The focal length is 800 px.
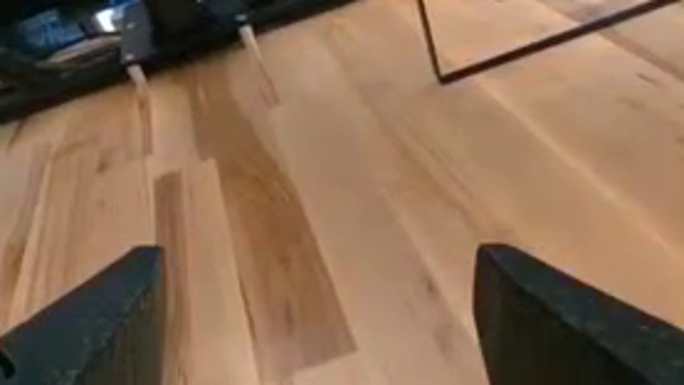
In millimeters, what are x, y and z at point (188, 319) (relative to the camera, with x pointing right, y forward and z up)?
(-77, 396, -63)

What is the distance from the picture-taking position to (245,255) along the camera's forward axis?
430 mm

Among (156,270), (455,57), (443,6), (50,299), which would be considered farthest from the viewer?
(443,6)

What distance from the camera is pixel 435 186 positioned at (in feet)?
1.450

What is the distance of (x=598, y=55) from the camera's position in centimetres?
52.2

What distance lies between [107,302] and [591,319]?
0.050 m

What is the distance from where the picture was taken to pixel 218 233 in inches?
17.99

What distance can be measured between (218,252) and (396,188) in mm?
104

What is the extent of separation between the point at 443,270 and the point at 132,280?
0.296 meters

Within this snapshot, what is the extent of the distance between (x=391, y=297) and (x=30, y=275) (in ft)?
0.764

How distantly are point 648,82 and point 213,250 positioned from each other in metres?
0.266

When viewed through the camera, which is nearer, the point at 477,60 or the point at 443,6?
the point at 477,60

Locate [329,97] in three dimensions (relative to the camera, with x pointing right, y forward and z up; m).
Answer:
(-0.011, 0.577, 0.069)

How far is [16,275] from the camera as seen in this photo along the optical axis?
18.71 inches

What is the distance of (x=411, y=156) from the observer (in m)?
0.474

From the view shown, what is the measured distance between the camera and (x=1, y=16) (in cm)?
103.7

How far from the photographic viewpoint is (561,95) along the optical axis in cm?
49.1

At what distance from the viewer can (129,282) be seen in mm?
91

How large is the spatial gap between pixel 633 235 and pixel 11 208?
415mm

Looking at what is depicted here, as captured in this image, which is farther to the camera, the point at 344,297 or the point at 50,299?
the point at 50,299

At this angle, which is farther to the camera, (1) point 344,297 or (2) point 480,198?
(2) point 480,198

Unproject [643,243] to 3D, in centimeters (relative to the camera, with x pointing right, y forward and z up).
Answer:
(12.7, 36.0, -2.1)

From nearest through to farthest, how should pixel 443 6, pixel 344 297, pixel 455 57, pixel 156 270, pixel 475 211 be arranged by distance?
1. pixel 156 270
2. pixel 344 297
3. pixel 475 211
4. pixel 455 57
5. pixel 443 6
